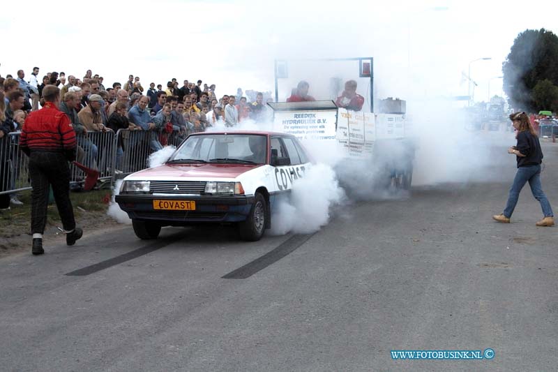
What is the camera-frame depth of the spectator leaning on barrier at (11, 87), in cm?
1021.1
